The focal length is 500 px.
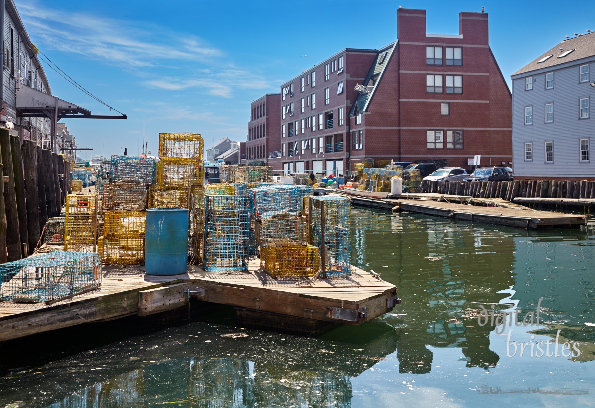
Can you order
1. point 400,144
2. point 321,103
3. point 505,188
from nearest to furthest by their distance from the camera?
point 505,188
point 400,144
point 321,103

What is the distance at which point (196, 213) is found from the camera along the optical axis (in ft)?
33.3

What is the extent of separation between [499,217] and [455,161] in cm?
3310

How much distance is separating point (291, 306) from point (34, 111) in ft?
85.8

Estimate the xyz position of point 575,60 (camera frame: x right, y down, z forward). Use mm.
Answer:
(22065, -11428, 39969)

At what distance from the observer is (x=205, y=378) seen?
21.4 feet

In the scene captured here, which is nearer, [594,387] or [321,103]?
[594,387]

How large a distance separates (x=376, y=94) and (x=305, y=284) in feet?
155

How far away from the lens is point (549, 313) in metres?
9.11

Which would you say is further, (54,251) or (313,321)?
(54,251)

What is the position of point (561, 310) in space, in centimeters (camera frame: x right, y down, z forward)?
(486, 195, 927)

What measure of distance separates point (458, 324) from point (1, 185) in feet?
28.0

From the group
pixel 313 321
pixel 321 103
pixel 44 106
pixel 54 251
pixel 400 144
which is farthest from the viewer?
pixel 321 103

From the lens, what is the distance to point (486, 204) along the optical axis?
1203 inches

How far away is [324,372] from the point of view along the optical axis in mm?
6629

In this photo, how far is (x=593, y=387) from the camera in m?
6.07

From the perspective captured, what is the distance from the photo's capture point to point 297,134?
74688mm

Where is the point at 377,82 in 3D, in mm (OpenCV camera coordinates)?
(8432, -12812, 53156)

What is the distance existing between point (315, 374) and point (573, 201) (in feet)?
90.5

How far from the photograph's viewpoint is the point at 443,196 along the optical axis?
34625 millimetres

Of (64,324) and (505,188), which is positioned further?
(505,188)

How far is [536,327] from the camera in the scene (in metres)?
8.36

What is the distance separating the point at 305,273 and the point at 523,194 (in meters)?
28.5
